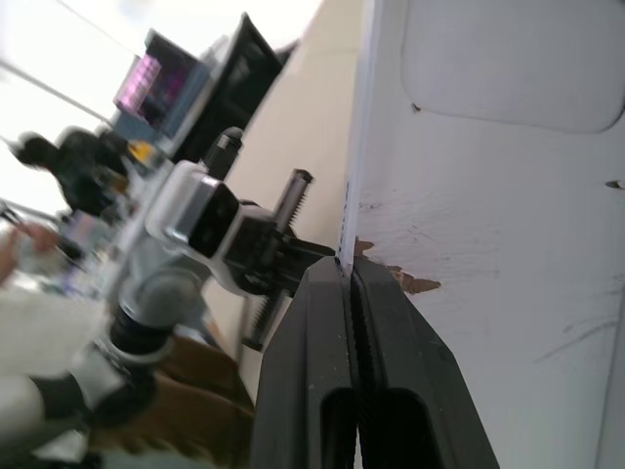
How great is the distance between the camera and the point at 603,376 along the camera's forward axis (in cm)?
12.5

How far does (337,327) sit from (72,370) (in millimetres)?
361

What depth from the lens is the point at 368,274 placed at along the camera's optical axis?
0.267 ft

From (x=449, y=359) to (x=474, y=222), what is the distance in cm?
6.1

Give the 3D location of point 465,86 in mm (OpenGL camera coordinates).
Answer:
(48, 45, -118)

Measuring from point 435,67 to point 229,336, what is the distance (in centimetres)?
48.0

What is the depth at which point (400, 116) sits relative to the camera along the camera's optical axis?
114 mm

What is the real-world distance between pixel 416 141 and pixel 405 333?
67 millimetres

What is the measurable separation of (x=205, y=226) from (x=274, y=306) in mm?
72

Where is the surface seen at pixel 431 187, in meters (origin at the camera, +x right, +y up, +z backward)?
(0.036, 0.014, -0.112)

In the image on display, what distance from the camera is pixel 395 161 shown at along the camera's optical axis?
0.112 metres

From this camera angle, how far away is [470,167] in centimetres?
11.4

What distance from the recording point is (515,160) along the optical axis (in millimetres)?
118

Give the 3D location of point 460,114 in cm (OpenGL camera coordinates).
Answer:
(4.6, 3.6, -11.6)

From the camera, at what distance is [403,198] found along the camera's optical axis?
11.1cm

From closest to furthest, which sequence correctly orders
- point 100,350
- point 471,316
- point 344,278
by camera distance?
point 344,278 < point 471,316 < point 100,350

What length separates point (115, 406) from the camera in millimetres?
334

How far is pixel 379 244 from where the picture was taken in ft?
0.365

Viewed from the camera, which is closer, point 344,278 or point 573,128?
point 344,278

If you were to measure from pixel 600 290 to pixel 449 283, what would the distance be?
0.179 feet

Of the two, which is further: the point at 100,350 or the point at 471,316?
the point at 100,350

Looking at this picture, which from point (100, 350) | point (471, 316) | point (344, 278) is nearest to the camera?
point (344, 278)

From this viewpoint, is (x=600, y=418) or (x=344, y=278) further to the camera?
(x=600, y=418)
